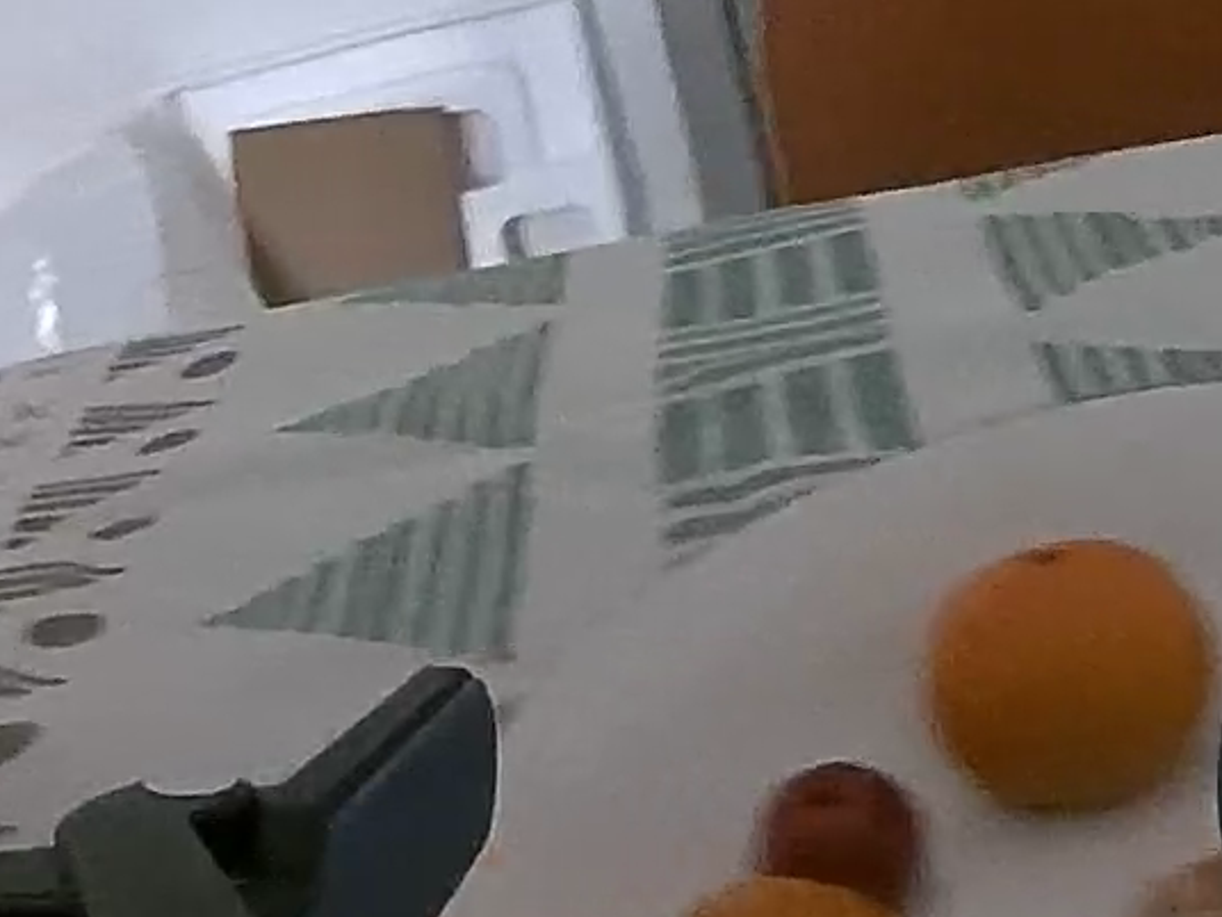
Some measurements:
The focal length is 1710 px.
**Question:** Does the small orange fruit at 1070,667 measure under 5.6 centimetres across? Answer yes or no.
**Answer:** Yes

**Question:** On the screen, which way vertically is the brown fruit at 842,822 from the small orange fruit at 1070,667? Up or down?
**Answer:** Down

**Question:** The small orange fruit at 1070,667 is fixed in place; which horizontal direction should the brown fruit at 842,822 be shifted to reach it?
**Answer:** Right

